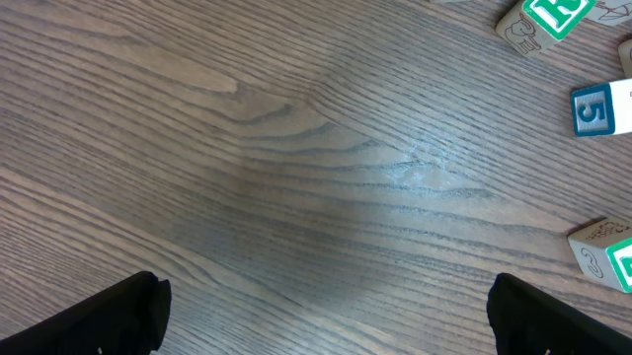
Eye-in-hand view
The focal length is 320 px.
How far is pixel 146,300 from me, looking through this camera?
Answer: 9.1 cm
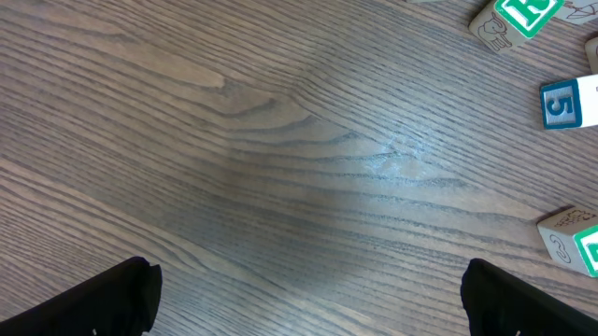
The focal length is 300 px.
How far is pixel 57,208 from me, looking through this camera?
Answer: 23.0 cm
